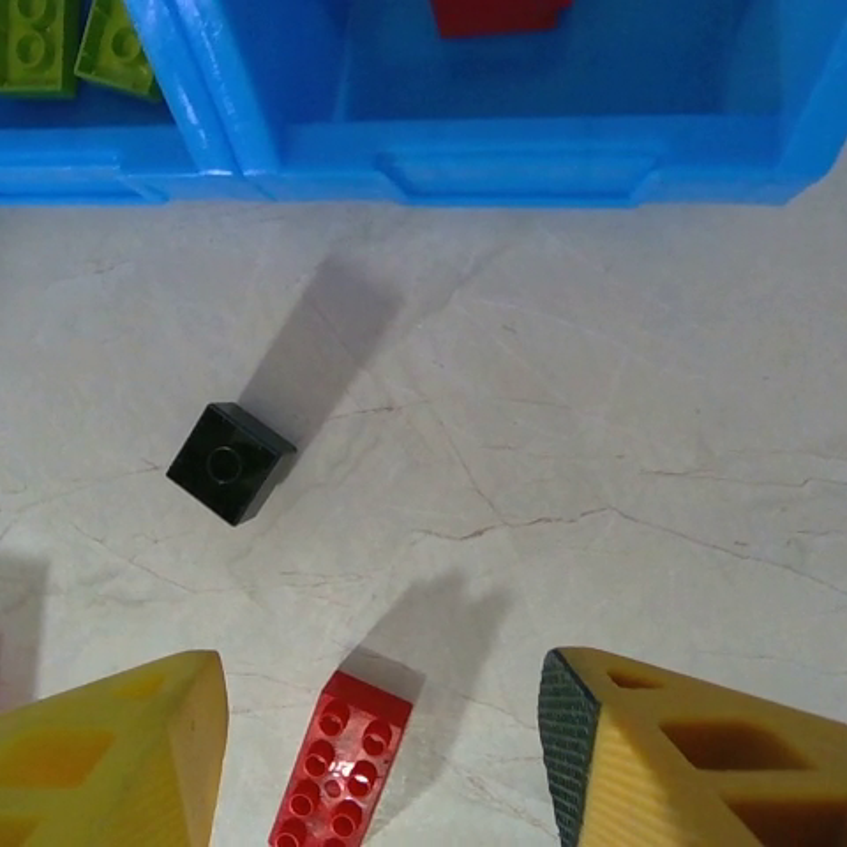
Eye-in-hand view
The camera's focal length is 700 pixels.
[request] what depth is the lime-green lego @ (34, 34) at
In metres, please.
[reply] 0.255
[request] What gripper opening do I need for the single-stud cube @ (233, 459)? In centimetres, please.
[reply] 3.3
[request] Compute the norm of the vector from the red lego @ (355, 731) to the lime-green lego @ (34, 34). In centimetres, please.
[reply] 27.8
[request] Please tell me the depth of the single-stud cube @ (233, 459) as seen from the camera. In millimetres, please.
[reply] 240
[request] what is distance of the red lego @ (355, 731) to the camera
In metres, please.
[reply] 0.238
